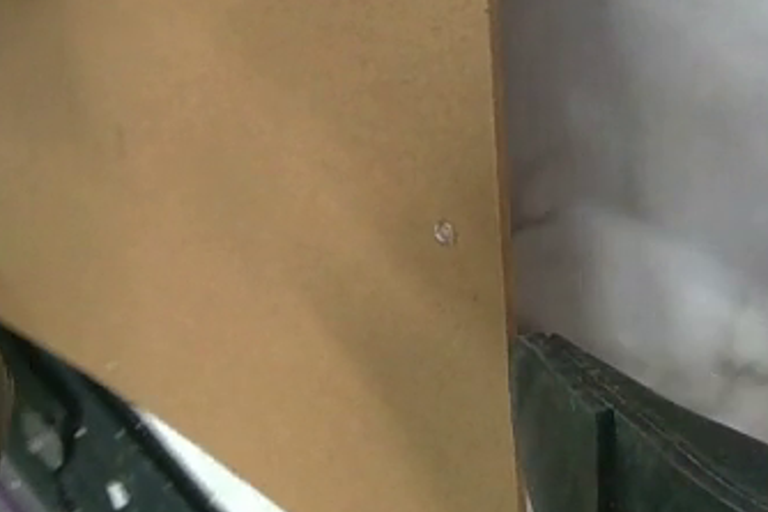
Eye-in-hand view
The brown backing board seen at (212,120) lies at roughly 22 centimeters from the camera.
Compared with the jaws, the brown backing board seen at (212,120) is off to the left.
